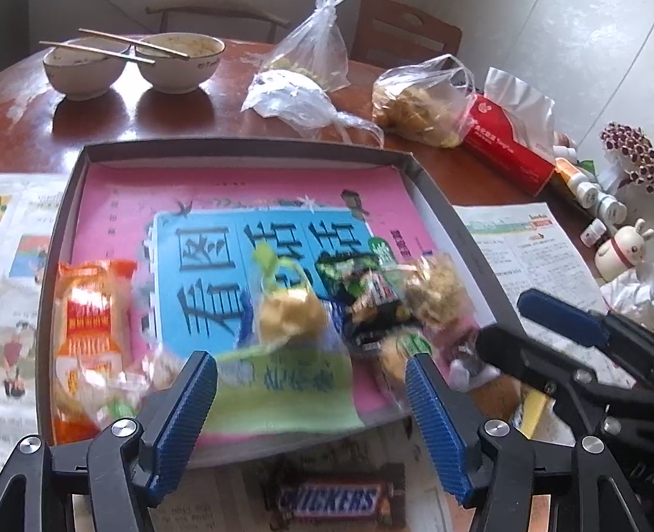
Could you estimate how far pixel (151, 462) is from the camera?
64 mm.
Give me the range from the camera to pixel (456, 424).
79 mm.
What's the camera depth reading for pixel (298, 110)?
344 mm.
